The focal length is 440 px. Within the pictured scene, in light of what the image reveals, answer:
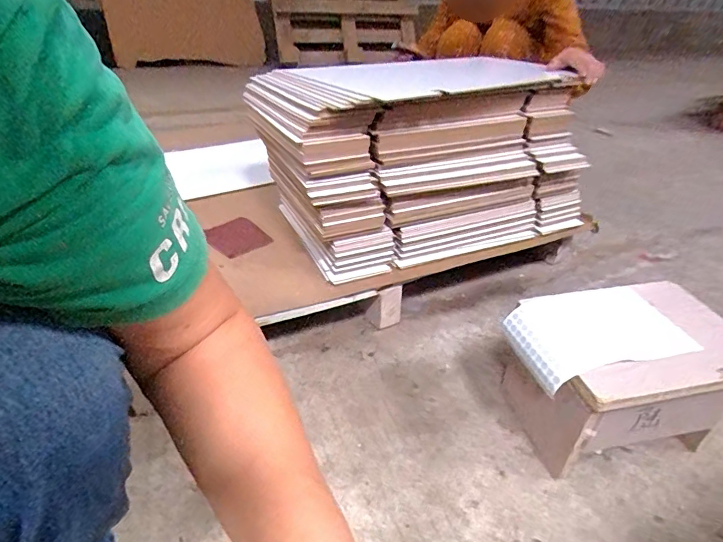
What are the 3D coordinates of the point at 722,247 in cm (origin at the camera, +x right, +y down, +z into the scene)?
(89.8, -5.8, 109.3)

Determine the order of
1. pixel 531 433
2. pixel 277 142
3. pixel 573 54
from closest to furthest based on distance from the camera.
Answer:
pixel 531 433 → pixel 277 142 → pixel 573 54

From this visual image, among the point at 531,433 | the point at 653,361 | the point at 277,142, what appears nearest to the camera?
the point at 653,361

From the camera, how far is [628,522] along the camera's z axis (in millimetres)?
546

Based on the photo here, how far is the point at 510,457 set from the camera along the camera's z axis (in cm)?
61.7

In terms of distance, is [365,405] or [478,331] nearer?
[365,405]

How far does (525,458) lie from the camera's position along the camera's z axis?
616 mm

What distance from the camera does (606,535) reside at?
532 millimetres

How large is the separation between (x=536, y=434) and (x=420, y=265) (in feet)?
1.119

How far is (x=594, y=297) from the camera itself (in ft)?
1.955

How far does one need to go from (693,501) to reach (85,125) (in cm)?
75.6

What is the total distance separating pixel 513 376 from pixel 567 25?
0.828m

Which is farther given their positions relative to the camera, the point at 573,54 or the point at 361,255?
the point at 573,54

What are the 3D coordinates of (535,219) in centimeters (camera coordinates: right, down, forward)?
(36.9, -11.0, 93.3)

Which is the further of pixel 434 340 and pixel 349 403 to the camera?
pixel 434 340

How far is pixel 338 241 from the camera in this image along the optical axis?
29.60 inches

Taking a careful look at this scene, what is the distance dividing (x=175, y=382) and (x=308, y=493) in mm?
99

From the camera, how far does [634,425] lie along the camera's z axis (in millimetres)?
538

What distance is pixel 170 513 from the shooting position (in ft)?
1.772

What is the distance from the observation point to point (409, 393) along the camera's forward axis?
0.713m

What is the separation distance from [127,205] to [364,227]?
602 mm

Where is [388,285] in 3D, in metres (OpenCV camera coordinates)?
(0.049, 0.026, 0.808)

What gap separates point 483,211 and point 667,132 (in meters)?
1.537
